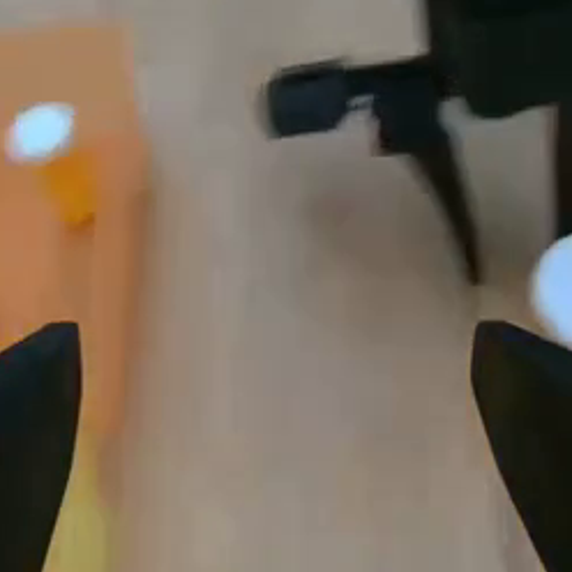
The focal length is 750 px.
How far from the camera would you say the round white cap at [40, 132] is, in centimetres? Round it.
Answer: Around 31 cm.
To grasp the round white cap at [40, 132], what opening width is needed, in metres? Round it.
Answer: Around 0.03 m.
